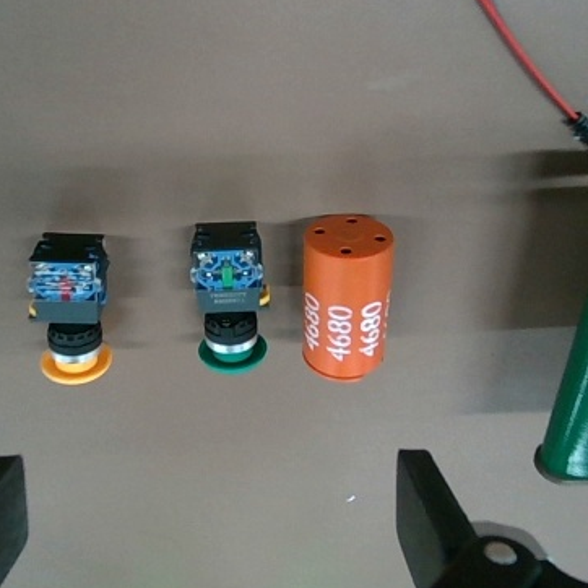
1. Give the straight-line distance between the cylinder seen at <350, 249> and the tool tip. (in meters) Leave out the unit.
0.161
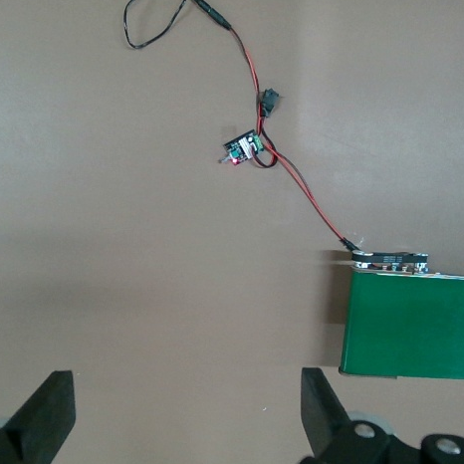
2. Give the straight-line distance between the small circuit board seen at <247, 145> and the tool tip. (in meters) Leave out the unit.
0.442
